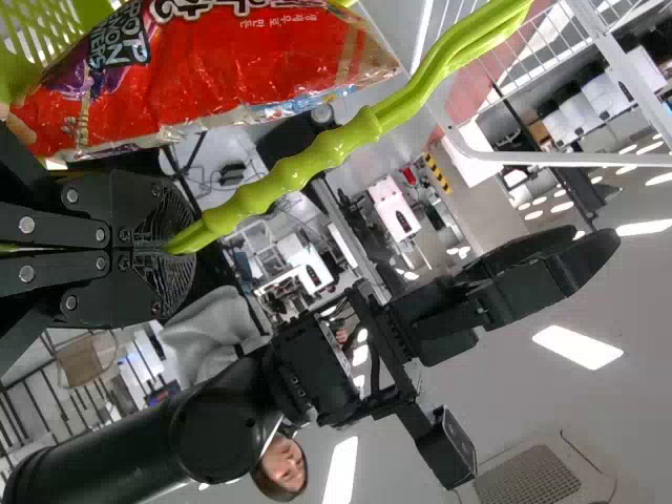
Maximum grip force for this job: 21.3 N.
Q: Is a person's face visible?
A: Yes, near the bottom.
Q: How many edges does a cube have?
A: A cube has 12 edges.
Q: How far away from the viewer does the red bag @ (231, 63) sit in m?
A: 0.216 meters
Q: Please tell me the depth of pixel (267, 37) as seen from the camera. Answer in m.
A: 0.214 meters
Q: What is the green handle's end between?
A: The end of the green handle is between the black gripper's jaws.
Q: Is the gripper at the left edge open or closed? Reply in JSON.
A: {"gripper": "closed"}
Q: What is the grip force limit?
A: The maximum grip force is 21.3 N.
